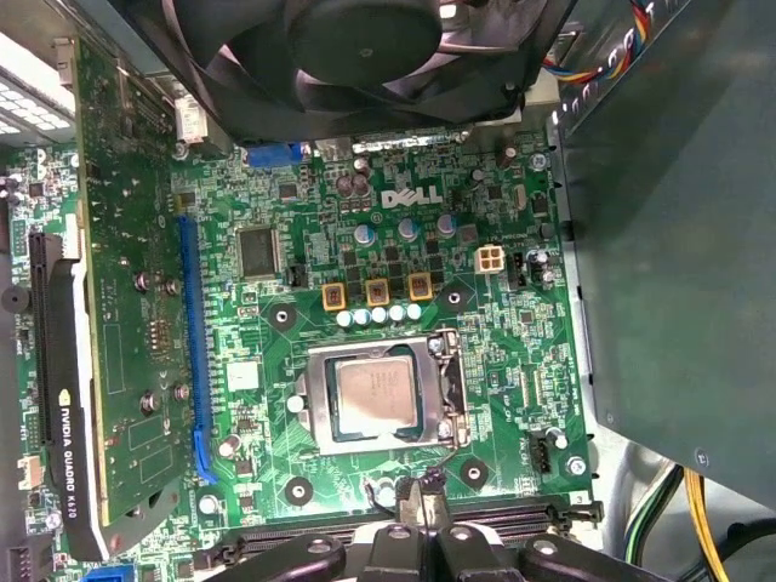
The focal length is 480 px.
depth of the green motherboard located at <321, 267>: 21 cm.
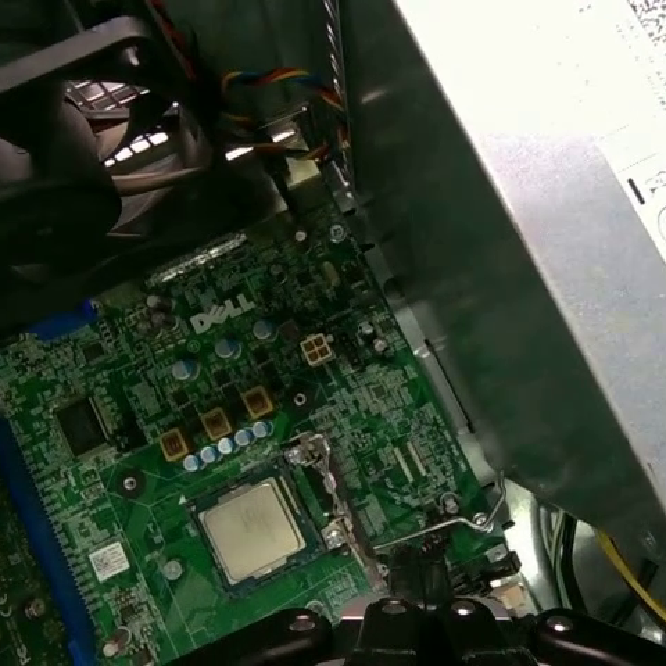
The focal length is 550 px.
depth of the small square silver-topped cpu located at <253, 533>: 21 cm.
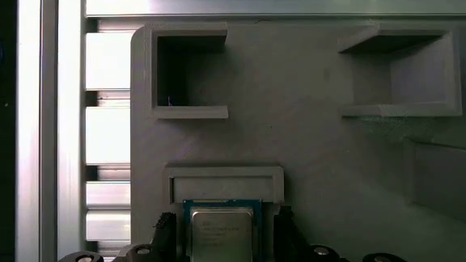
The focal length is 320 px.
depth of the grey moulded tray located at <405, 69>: 15 cm.
